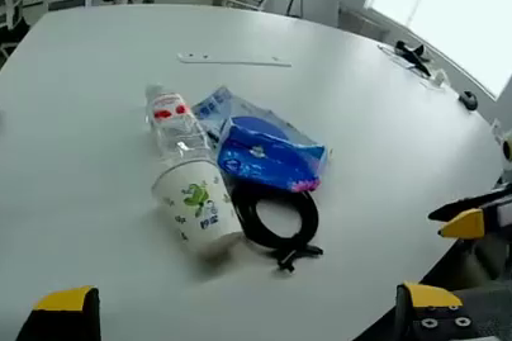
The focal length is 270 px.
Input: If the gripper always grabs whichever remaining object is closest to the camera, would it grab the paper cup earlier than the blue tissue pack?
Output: yes
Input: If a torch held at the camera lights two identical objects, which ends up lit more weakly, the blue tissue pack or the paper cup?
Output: the blue tissue pack
